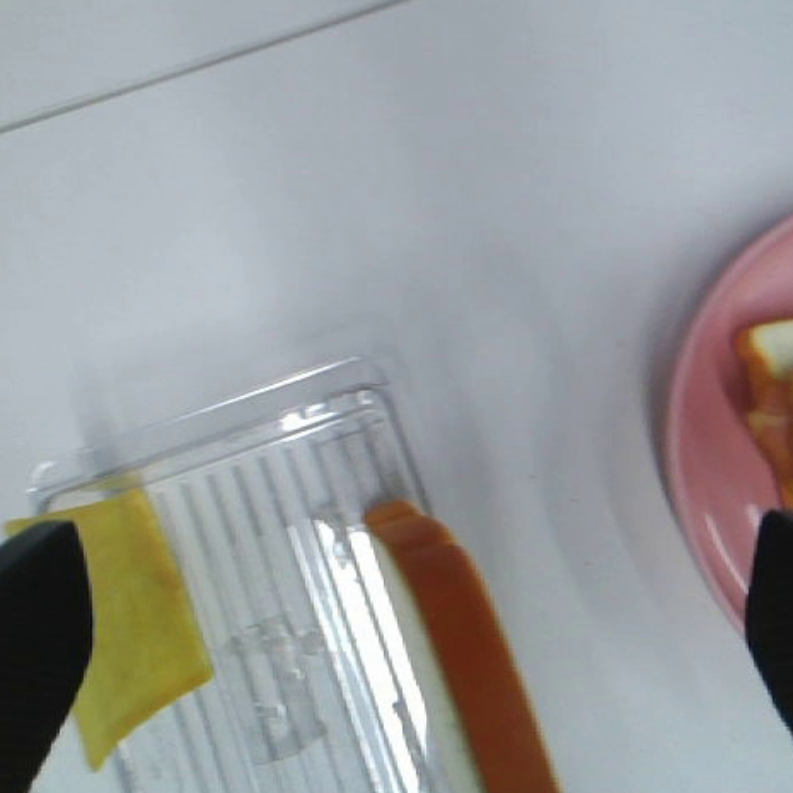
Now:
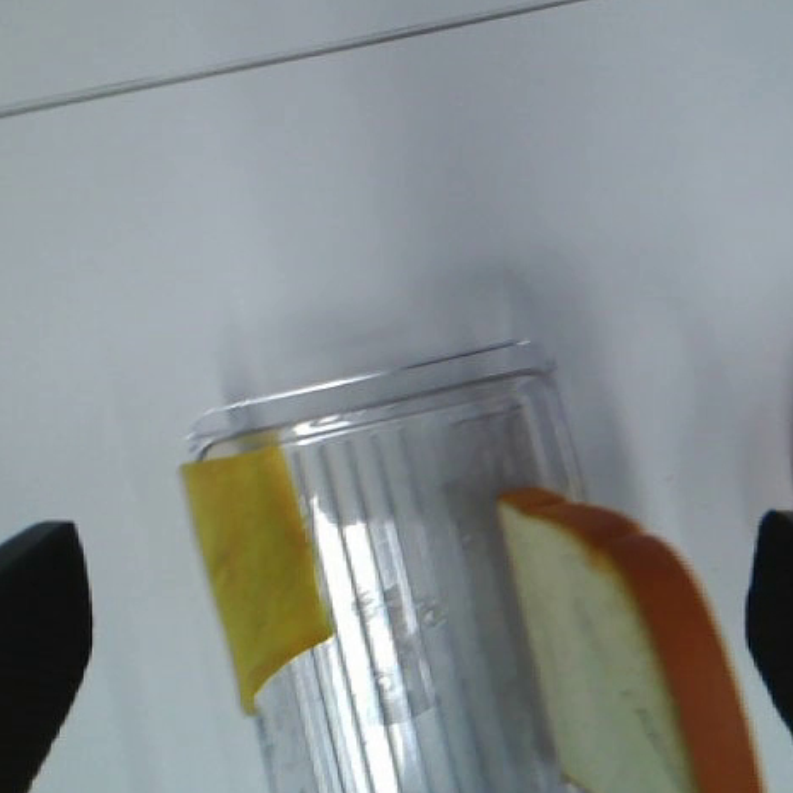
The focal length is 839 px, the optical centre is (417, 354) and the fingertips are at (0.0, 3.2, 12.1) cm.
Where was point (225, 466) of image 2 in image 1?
[81, 514]
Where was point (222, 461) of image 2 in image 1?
[76, 510]
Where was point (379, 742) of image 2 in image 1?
[269, 780]
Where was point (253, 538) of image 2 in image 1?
[116, 585]
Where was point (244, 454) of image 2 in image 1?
[104, 499]
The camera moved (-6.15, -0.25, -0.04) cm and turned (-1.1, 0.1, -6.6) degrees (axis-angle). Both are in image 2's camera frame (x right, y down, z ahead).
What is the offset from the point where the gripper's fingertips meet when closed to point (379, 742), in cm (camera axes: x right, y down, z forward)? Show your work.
Match in image 1: (269, 780)
Lens distortion: small
Without the rotation = (269, 780) rotated by (1.1, -0.1, 6.6) degrees = (222, 740)
Disparity in x = 222 - 379 = -157 px
Pixels from centre = 222 - 417 = -195 px
Depth = (focal length * move right - pixels from centre * move ahead) / disparity = (839 * (-6.15) - (-195) * (-0.04)) / (-157) = (-5159.85 - 7.8) / (-157) = -5167.65 / (-157) = 32.9 cm
Right of the camera = (x - centre x) * depth / focal length = (379 - 417) * 32.9 / 839 = -1.5 cm
Down from the camera = (y - centre y) * depth / focal length = (742 - 354) * 32.9 / 839 = 15.2 cm
From the fingertips = (right, down, depth) - fingertips = (-1.5, 15.2, 32.9) - (0.0, 3.2, 12.1) = (-1.5, 12.0, 20.8) cm
Between the fingers? no
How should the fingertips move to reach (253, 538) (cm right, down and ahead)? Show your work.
Match in image 1: (116, 585)
Lens distortion: small
Without the rotation = (116, 585) rotated by (1.1, -0.1, 6.6) degrees = (92, 532)
Disparity in x = 92 - 253 = -161 px
Pixels from centre = 92 - 417 = -325 px
Depth = (focal length * move right - pixels from centre * move ahead) / disparity = (839 * (-6.15) - (-325) * (-0.04)) / (-161) = (-5159.85 - 13) / (-161) = -5172.85 / (-161) = 32.1 cm
Right of the camera = (x - centre x) * depth / focal length = (253 - 417) * 32.1 / 839 = -6.3 cm
Down from the camera = (y - centre y) * depth / focal length = (538 - 354) * 32.1 / 839 = 7.0 cm
From the fingertips = (right, down, depth) - fingertips = (-6.3, 7.0, 32.1) - (0.0, 3.2, 12.1) = (-6.3, 3.8, 20.0) cm
Between the fingers? no
